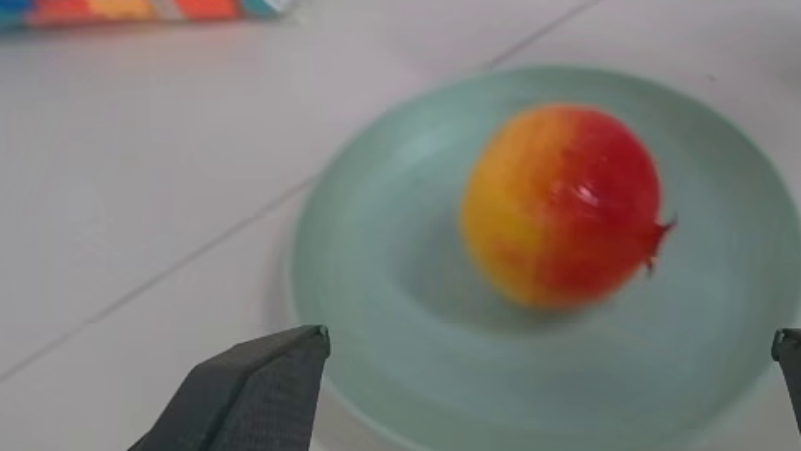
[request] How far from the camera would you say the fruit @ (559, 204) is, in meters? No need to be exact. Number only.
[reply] 0.21
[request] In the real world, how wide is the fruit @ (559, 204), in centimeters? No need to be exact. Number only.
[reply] 7
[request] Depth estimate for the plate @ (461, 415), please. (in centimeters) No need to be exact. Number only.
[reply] 22
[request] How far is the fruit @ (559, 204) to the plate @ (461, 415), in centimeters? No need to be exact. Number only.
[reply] 8
